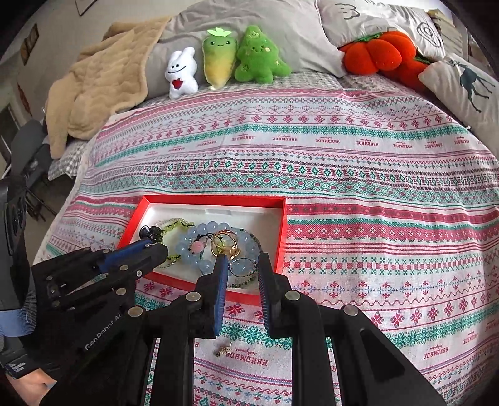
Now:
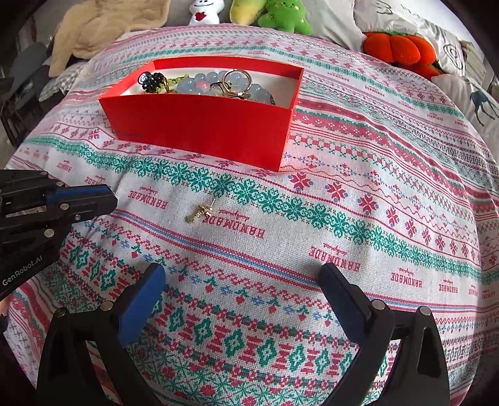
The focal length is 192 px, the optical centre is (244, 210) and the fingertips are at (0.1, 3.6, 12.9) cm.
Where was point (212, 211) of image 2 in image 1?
[231, 350]
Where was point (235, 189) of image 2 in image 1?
[244, 334]
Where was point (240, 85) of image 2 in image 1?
[229, 244]
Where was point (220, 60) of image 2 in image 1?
[206, 197]
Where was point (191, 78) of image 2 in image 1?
[185, 229]
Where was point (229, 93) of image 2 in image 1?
[221, 248]
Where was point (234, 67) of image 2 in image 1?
[221, 203]
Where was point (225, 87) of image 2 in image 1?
[217, 241]
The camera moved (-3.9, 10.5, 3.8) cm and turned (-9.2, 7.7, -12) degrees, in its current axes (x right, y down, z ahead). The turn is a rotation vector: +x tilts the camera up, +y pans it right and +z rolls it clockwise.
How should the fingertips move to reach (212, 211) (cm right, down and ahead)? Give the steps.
In image 1: (231, 350)
Lens distortion: too large to triangulate
Depth by eye ≈ 13.1 cm
Right of the camera = (x - centre x) × depth / focal length = (212 - 244) × 13.1 / 192 = -2.2 cm
Down from the camera = (y - centre y) × depth / focal length = (211 - 210) × 13.1 / 192 = 0.1 cm
From the fingertips = (right, down, depth) - fingertips = (-2.2, 0.1, 13.1) - (0.1, 3.6, 12.9) = (-2.3, -3.5, 0.2) cm
If I closed now, would that point be between the fingertips? no
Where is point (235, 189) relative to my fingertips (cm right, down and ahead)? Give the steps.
In image 1: (244, 334)
Lens distortion: too large to triangulate
Depth by eye ≈ 13.6 cm
Right of the camera = (x - centre x) × depth / focal length = (235 - 244) × 13.6 / 192 = -0.6 cm
Down from the camera = (y - centre y) × depth / focal length = (189 - 210) × 13.6 / 192 = -1.5 cm
From the fingertips = (right, down, depth) - fingertips = (-0.6, -1.5, 13.6) - (0.1, 3.6, 12.9) = (-0.7, -5.1, 0.7) cm
If I closed now, would that point be between the fingertips? no
